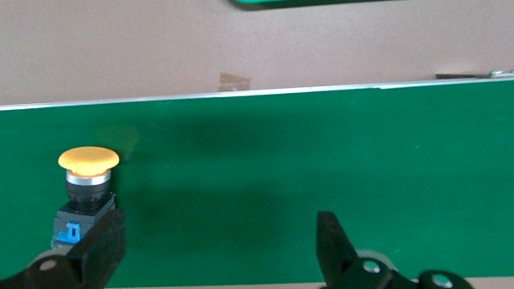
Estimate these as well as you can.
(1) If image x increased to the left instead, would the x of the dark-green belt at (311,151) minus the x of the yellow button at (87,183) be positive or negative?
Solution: negative
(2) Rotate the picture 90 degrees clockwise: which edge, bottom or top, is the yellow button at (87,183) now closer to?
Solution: top
